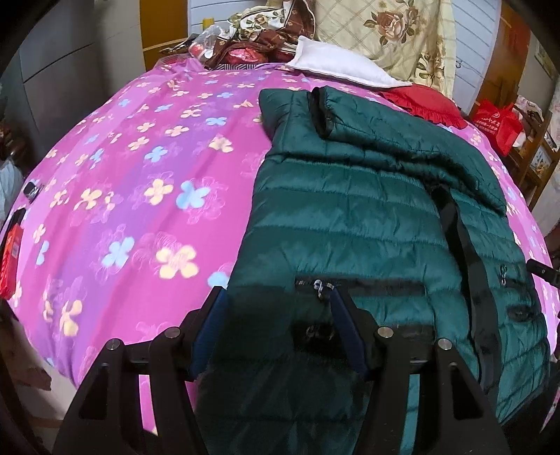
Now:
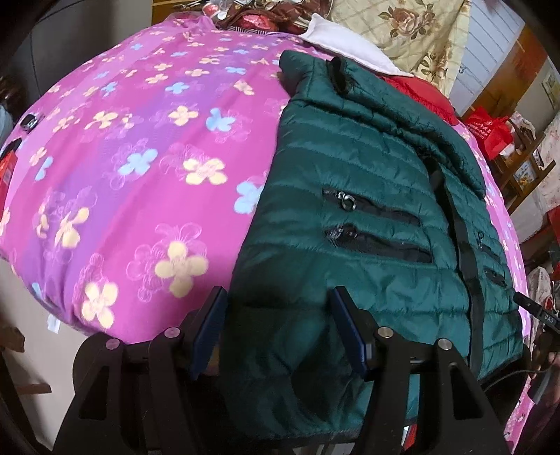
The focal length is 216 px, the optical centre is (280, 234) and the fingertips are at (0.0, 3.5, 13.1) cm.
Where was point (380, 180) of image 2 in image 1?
[374, 244]
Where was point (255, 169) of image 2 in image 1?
[227, 254]
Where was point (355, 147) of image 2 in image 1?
[341, 207]
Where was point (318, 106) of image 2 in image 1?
[298, 158]
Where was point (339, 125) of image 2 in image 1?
[322, 178]
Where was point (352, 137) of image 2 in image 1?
[339, 191]
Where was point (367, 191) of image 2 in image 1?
[355, 267]
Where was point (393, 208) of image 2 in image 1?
[389, 281]
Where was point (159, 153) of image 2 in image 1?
[136, 241]
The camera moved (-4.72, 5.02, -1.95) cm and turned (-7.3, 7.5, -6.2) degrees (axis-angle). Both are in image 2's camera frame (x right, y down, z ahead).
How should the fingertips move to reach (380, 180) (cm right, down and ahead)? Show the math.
In image 1: (374, 244)
Lens distortion: too large to triangulate
Depth by eye ≈ 20.1 cm
Right of the camera ≈ 10.4 cm
Down from the camera ≈ -5.6 cm
From the fingertips = (right, down, depth) - fingertips = (10.4, -5.6, 20.1) - (0.0, 3.5, 13.1) = (10.4, -9.1, 7.0) cm
Between the fingers? no
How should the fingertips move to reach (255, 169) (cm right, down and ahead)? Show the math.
In image 1: (227, 254)
Lens distortion: small
Without the rotation = (227, 254) rotated by (7.3, -7.5, 6.2) degrees = (196, 219)
Disparity in x = 196 - 255 = -59 px
Pixels from centre = 196 - 280 = -84 px
Depth = (focal length × move right - pixels from centre × move ahead) / disparity = (216 × (-4.72) - (-84) × (-1.95)) / (-59) = (-1019.52 - 163.8) / (-59) = -1183.32 / (-59) = 20.1 cm
Right of the camera ≈ -2.4 cm
Down from the camera ≈ -6.3 cm
From the fingertips = (right, down, depth) - fingertips = (-2.4, -6.3, 20.1) - (0.0, 3.5, 13.1) = (-2.4, -9.8, 7.0) cm
Between the fingers? no
